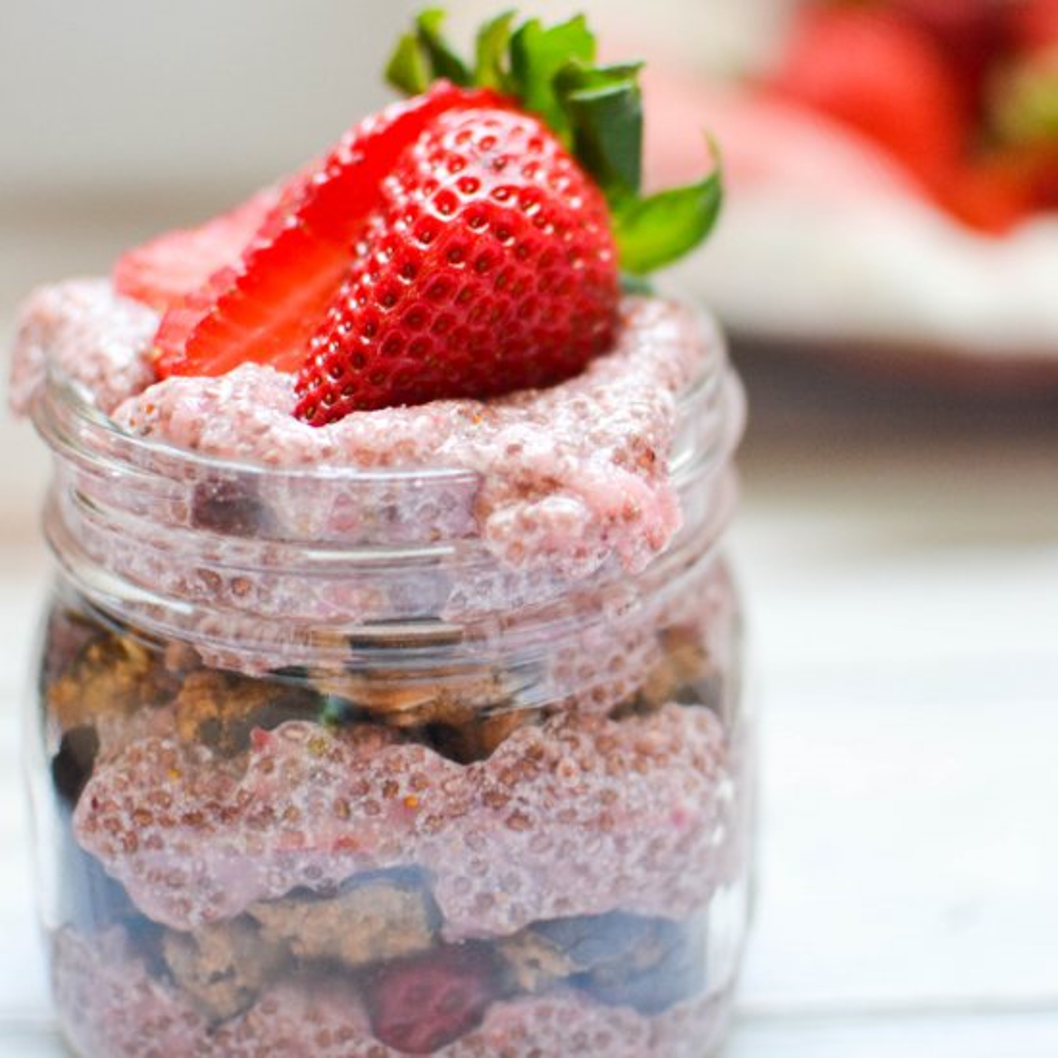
What's the range from the camera to the oat granola piece seen at (420, 695)? 25.5 cm.
I'm trying to tell which is farther from the camera, the point at (783, 843) or the sliced strawberry seen at (299, 252). The point at (783, 843).
Estimate how far from the lens the blueberry seen at (653, 970) is. 27.0 cm.
What's the z-distance of the pink whipped topping seen at (514, 443) from the camera? 24.5 cm.
So how far away from us is the point at (445, 102) in this picture? 27.5 cm.
